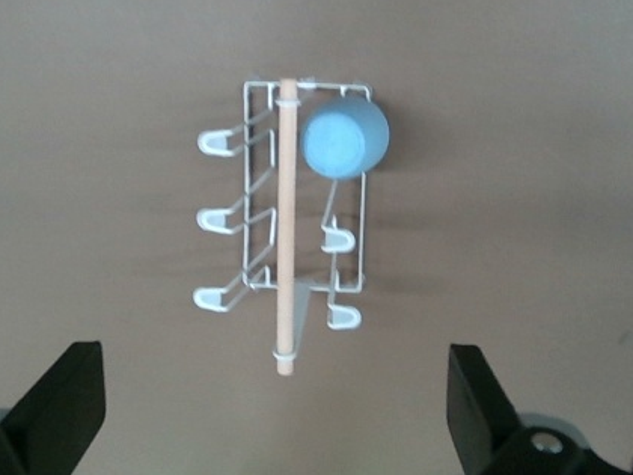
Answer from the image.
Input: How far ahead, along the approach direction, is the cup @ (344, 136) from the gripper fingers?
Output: Still 0.311 m.
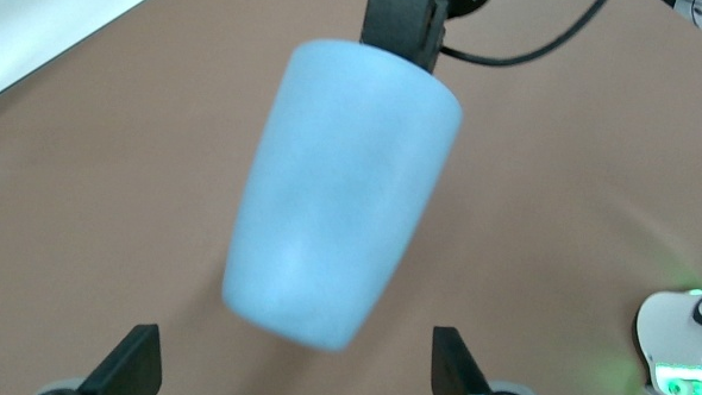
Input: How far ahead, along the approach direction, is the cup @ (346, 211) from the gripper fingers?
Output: Still 0.031 m.
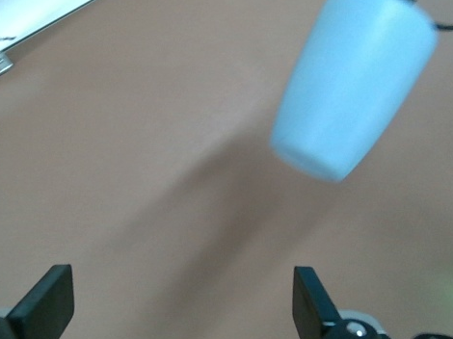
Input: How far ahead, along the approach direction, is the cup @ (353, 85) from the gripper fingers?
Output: Still 0.103 m.
